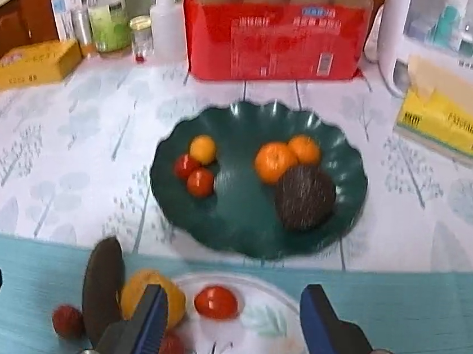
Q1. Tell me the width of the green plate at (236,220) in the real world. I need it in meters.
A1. 0.238 meters

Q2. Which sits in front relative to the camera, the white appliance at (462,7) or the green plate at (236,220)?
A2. The green plate

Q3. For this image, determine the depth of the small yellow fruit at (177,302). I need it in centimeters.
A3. 26.6 centimeters

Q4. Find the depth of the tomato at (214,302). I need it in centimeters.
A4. 27.7 centimeters

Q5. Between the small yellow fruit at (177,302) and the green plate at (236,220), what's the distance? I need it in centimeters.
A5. 11.9 centimeters

